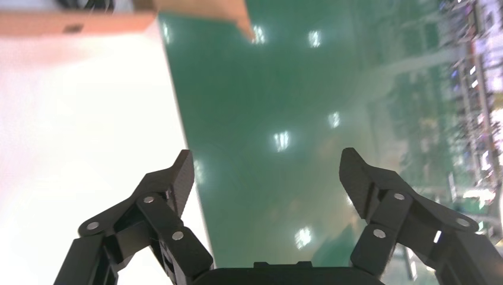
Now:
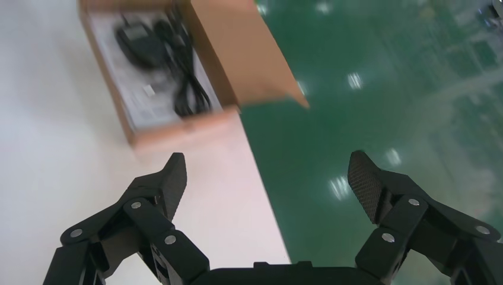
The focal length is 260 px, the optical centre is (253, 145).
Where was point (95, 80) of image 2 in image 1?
out of view
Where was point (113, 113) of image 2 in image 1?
out of view
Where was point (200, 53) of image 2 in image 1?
out of view
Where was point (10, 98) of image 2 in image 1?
out of view
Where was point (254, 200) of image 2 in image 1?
[164, 143]
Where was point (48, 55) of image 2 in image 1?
out of view
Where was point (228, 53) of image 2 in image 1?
out of view
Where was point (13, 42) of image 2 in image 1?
out of view
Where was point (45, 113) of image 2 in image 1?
out of view
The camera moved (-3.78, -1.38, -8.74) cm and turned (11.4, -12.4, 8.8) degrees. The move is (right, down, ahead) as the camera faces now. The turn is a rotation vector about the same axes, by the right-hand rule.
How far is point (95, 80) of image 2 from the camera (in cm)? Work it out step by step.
In image 1: out of view, so can't triangulate
Depth by eye ≈ 38.0 cm
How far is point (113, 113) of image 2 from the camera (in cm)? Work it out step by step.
In image 1: out of view, so can't triangulate
Depth by eye ≈ 37.8 cm
